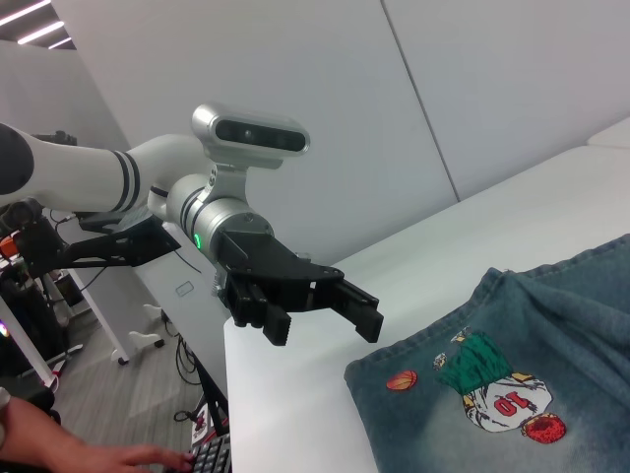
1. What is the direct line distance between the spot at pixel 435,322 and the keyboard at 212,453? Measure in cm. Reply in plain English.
Somewhere around 47.3 cm.
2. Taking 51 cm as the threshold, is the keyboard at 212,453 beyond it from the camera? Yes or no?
Yes.
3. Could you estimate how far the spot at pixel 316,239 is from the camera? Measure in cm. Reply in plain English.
About 86.9 cm.
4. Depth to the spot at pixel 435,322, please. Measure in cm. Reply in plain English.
Estimated at 55.0 cm.
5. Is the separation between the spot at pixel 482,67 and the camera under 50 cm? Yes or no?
No.
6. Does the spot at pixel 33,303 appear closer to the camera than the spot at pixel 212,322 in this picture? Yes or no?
No.
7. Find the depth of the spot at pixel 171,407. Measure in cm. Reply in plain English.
Roughly 212.0 cm from the viewpoint.
